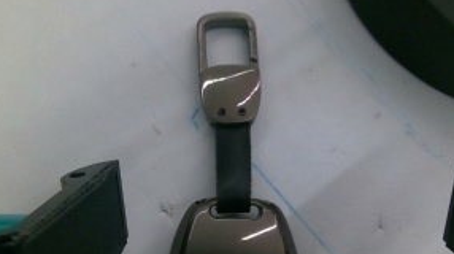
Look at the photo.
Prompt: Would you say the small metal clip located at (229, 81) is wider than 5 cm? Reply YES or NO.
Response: NO

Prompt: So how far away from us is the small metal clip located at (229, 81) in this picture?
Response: roughly 11.8 cm

